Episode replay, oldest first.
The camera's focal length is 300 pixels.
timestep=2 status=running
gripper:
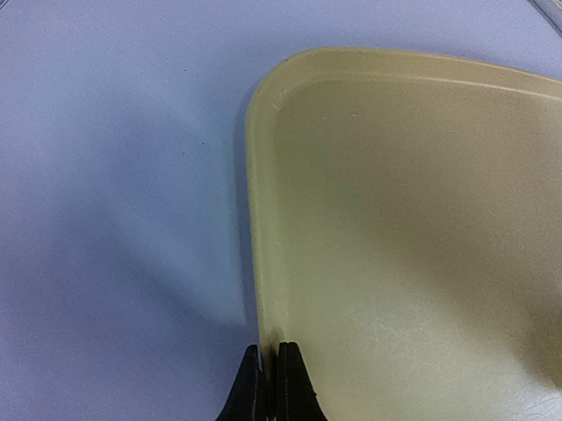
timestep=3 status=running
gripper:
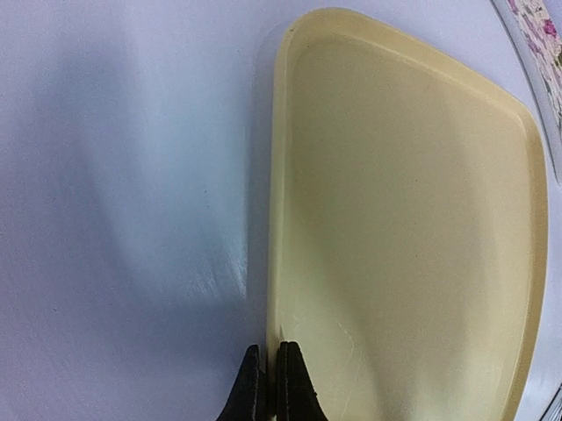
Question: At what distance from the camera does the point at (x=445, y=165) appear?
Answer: About 0.132 m from the camera.

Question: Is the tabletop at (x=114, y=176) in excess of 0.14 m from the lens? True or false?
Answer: False.

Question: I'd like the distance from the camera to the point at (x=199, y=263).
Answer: Approximately 0.093 m.

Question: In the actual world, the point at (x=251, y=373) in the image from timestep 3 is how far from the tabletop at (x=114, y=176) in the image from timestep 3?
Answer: My estimate is 0.072 m.

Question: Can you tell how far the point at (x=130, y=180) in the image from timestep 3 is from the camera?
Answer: It's about 0.087 m away.

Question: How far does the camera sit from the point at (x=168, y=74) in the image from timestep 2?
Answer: That's 0.114 m.

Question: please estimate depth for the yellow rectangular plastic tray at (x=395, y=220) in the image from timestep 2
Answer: About 0.105 m from the camera.

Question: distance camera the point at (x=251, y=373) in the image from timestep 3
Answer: 0.072 m or so.

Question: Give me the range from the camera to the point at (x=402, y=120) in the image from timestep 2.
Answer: It's 0.110 m away.

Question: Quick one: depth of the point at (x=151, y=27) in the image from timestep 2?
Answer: About 0.118 m from the camera.

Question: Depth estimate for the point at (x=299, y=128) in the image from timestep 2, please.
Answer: 0.111 m or so.

